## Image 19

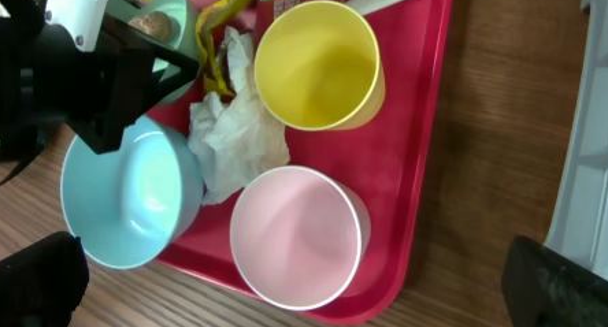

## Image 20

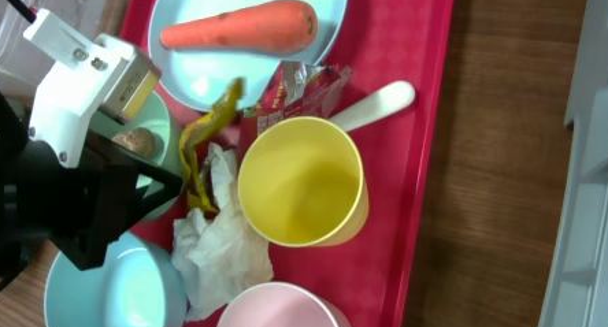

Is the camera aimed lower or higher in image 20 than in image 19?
Higher
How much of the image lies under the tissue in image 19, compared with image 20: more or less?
More
